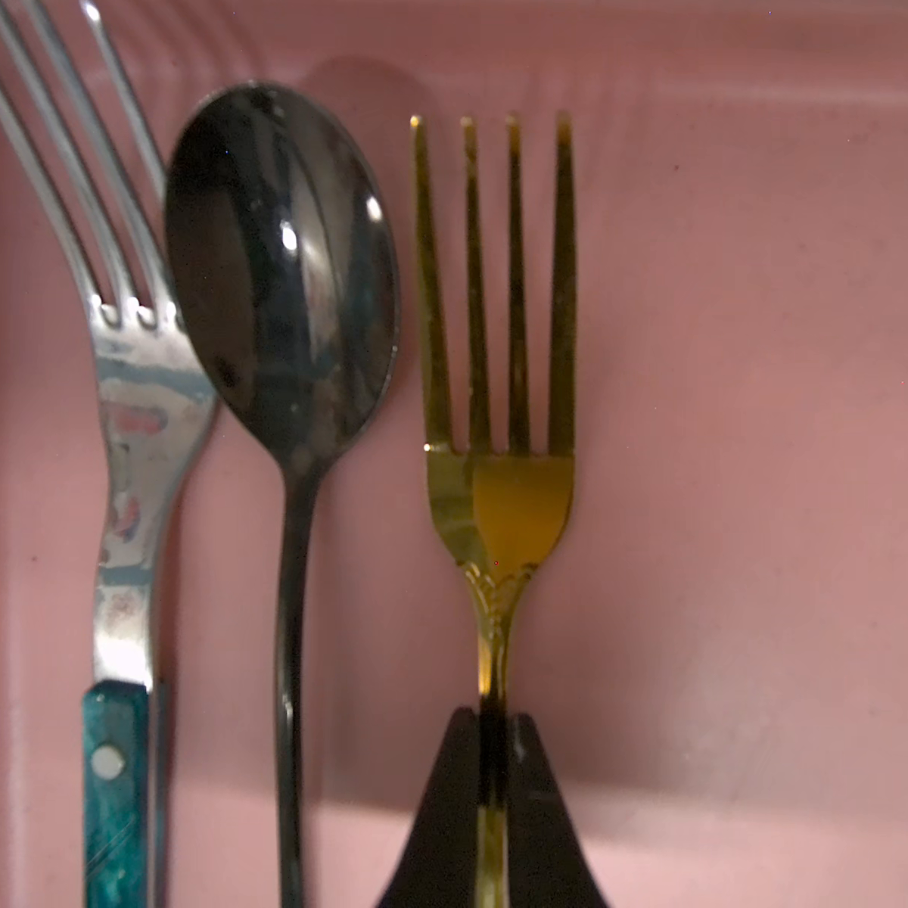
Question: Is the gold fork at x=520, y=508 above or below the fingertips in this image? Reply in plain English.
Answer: In the image, the gold fork at x=520, y=508 is above the fingertips.

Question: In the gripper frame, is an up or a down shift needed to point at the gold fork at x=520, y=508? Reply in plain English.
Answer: For pointing at the gold fork at x=520, y=508, the required vertical shift in the tool frame is up.

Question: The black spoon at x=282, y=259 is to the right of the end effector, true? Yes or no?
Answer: No.

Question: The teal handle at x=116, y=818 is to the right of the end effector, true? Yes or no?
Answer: No.

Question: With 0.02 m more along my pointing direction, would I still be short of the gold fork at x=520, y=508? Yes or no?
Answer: No.

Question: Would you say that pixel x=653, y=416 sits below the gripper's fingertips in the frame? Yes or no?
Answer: No.

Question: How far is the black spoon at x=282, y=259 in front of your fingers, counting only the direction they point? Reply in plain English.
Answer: The forward distance from the fingertips along the gripper's pointing direction to the black spoon at x=282, y=259 is 2.1 cm.

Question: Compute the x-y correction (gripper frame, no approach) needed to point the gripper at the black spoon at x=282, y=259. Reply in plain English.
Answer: In the gripper's frame, pointing the fingers straight at the black spoon at x=282, y=259 calls for a shift of 3.3 cm left and 7.6 cm up.

